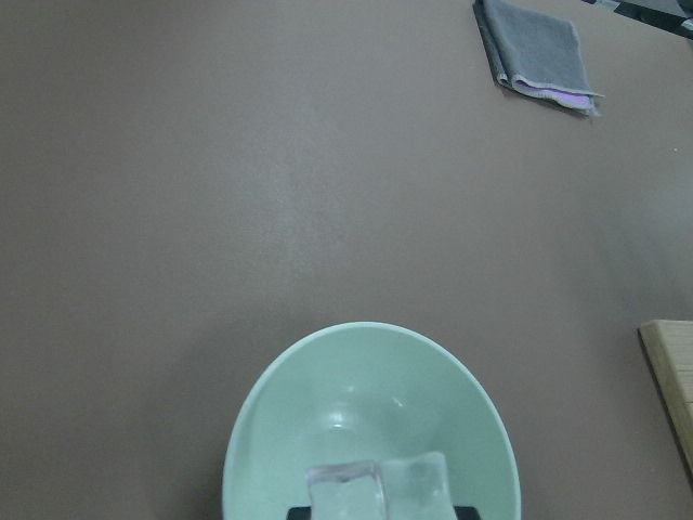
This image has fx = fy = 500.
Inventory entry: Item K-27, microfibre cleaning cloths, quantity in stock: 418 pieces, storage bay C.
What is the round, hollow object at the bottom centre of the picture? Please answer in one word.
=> Bowl
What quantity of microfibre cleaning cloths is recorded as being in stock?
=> 418 pieces
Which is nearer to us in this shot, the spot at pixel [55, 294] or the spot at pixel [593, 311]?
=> the spot at pixel [55, 294]
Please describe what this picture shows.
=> A robot's gripper with translucent fingertips is positioned over a pale green bowl on a brownish-grey surface, with a folded grey cloth at the upper right and the edge of a light wooden object at the right.
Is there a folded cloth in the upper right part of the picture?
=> Yes, a folded cloth is lying there.
